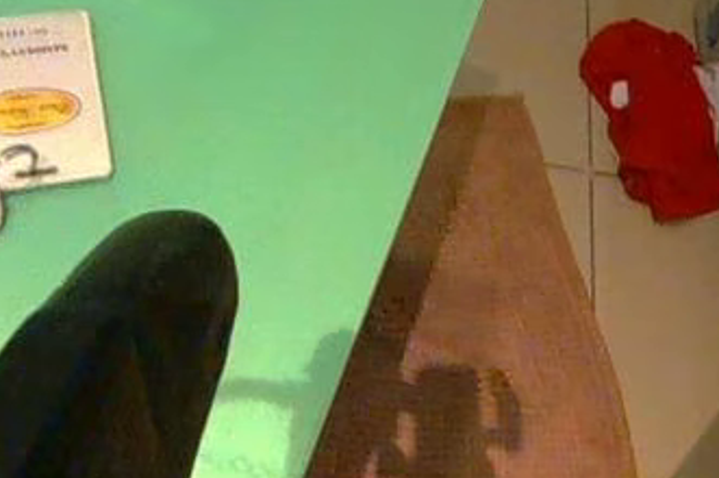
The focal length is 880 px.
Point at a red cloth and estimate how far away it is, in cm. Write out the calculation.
Location: (663, 131)
Edge pixels: (625, 23), (689, 215)
Span in pixels = √((689 - 625)² + (215 - 23)²) = 202 px
Physical span ≈ 23.8 cm
Depth = focal length × physical span / span in pixels = 880 × 23.8 / 202 = 103.7 cm
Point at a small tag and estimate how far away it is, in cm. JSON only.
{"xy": [24, 70], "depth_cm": 33.1}
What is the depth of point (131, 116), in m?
0.331
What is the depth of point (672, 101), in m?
0.984
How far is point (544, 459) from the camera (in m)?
0.830
